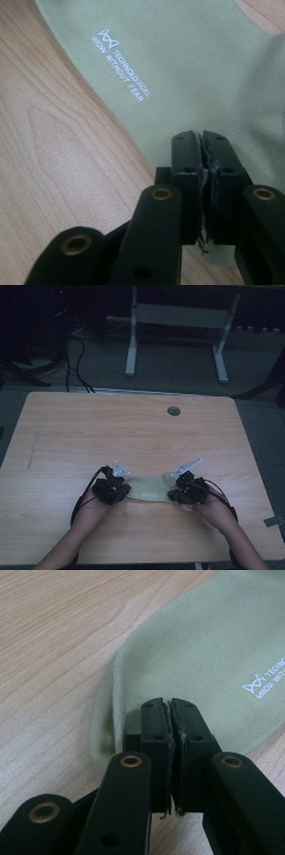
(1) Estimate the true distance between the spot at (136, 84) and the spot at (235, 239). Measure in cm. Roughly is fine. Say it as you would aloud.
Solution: seven centimetres
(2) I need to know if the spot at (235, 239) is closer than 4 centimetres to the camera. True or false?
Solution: false
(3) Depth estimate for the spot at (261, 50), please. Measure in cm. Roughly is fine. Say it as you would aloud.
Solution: ten centimetres
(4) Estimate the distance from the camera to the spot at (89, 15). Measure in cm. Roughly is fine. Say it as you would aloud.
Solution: fourteen centimetres
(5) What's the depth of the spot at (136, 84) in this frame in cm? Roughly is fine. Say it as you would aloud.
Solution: eleven centimetres
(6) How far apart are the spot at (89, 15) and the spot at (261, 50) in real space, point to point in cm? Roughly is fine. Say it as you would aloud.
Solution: nine centimetres
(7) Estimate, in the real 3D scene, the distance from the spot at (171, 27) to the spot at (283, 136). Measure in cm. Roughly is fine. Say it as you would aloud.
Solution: seven centimetres
